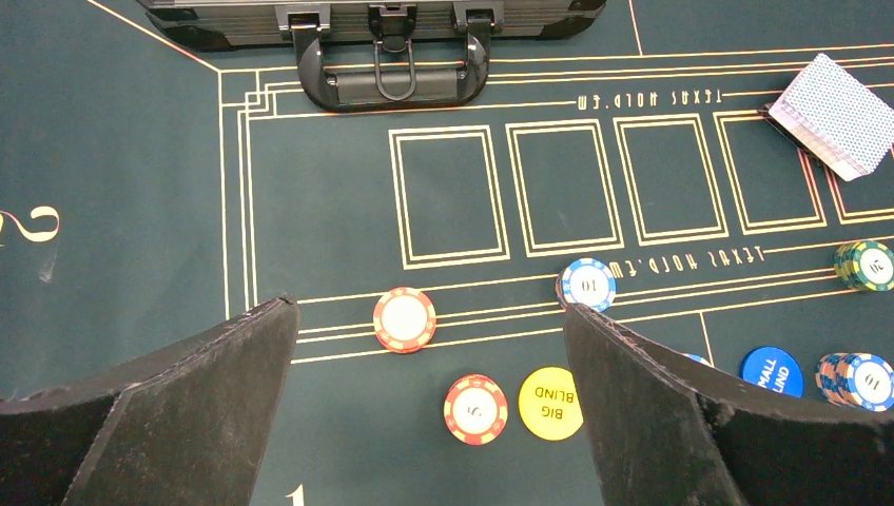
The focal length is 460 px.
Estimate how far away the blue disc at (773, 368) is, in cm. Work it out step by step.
Actual span: about 4.8 cm
Edges: (744, 359), (803, 378)
Span in the image = sqrt((803 - 744)^2 + (378 - 359)^2) = 62 px
Depth = focal length * actual span / span in the image = 460 * 4.8 / 62 = 35.6 cm
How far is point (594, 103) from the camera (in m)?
0.371
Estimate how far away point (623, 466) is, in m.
0.100
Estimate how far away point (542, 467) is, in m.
0.311
